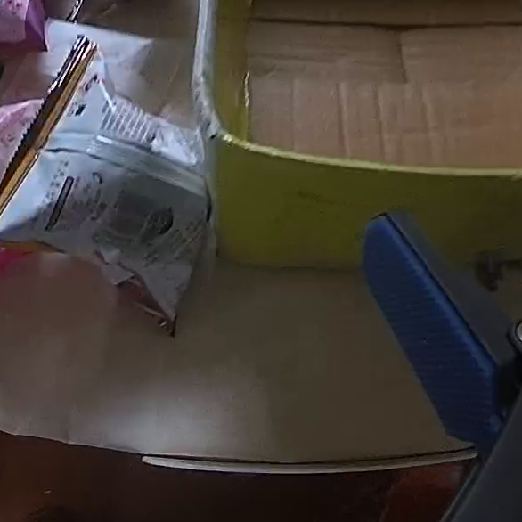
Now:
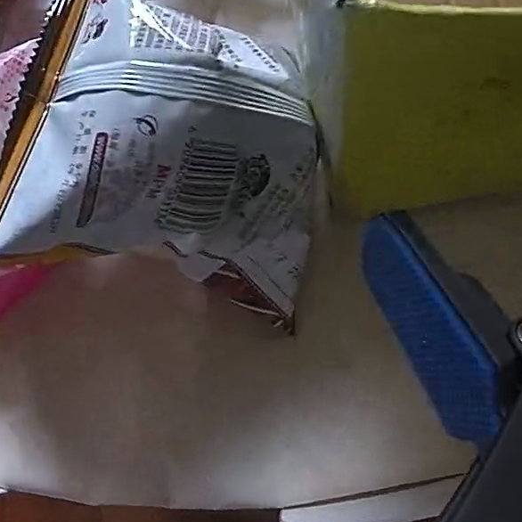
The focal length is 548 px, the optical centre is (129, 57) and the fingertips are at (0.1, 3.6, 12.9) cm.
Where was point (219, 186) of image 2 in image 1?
[137, 223]
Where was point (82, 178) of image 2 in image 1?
[53, 201]
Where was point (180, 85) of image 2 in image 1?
[123, 157]
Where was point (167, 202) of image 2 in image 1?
[101, 226]
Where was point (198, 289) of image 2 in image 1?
[112, 289]
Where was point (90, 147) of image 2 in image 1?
[61, 184]
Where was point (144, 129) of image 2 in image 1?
[96, 180]
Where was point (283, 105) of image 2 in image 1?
[187, 181]
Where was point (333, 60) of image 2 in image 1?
[213, 162]
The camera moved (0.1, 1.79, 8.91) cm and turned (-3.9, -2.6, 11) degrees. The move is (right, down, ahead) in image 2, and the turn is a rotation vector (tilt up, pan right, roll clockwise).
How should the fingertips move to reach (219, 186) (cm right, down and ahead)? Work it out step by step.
Same point in image 1: (137, 223)
Lens distortion: small
Corrected for the turn = (137, 223) rotated by (3.9, 2.6, -11) degrees = (189, 177)
Parallax in x = 189 - 219 = -30 px
Pixels from centre = 189 - 129 = 60 px
Depth = (focal length × move right - pixels from centre × move ahead) / parallax = (548 × 0.1 - 60 × 8.91) / (-30) = (54.8 - 534.6) / (-30) = -479.8 / (-30) = 16.0 cm
Right of the camera ≈ 2.7 cm
Down from the camera ≈ 3.9 cm
Offset = (right, down, depth) - fingertips = (2.7, 3.9, 16.0) - (0.1, 3.6, 12.9) = (2.6, 0.3, 3.1) cm
Between the fingers? no
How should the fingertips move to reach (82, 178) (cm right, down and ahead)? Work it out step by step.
Same point in image 1: (53, 201)
Lens distortion: too large to triangulate
Depth by eye ≈ 13.9 cm
Right of the camera = (x - centre x) × depth / focal length = (82 - 129) × 13.9 / 548 = -1.2 cm
Down from the camera = (y - centre y) × depth / focal length = (178 - 57) × 13.9 / 548 = 3.1 cm
Offset = (right, down, depth) - fingertips = (-1.2, 3.1, 13.9) - (0.1, 3.6, 12.9) = (-1.3, -0.5, 1.0) cm
Between the fingers? maybe
